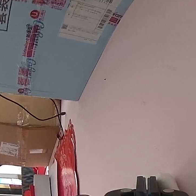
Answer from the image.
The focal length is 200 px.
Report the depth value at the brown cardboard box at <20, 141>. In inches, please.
approx. 29.0 inches
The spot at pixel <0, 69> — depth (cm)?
approx. 39.6 centimetres
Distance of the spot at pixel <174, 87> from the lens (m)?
approx. 0.180 metres
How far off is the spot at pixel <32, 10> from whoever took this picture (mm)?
approx. 306 millimetres
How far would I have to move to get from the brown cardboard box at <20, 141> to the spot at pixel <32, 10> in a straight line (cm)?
approx. 55.9 centimetres
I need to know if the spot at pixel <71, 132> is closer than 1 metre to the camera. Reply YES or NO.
YES
